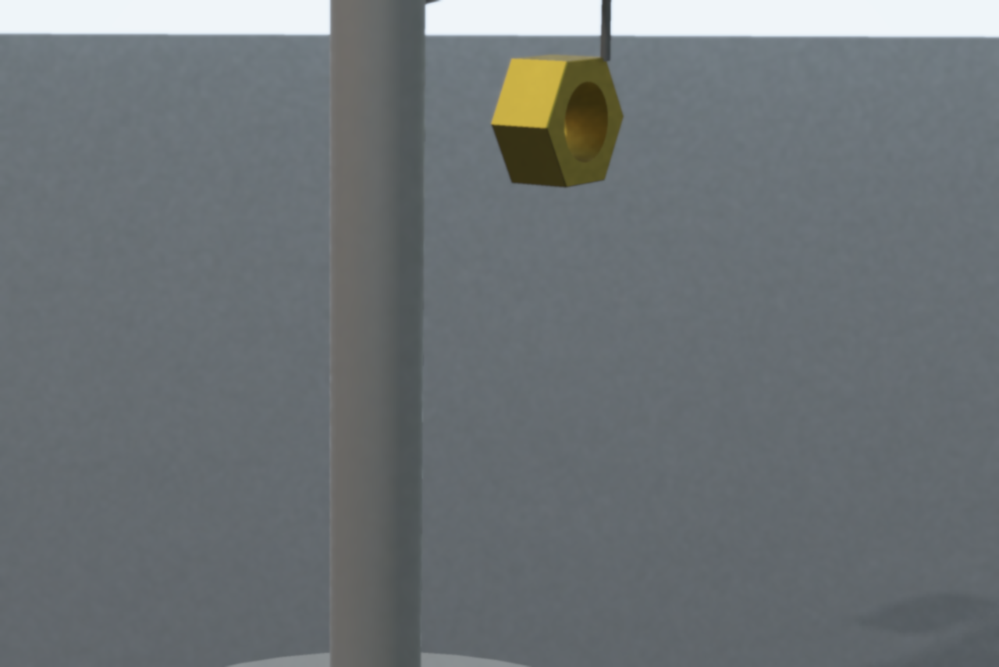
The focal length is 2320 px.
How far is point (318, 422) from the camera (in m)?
0.971
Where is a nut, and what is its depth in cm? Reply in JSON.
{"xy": [557, 120], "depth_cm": 58.4}
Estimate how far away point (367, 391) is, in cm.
52.5
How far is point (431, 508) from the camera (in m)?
0.828
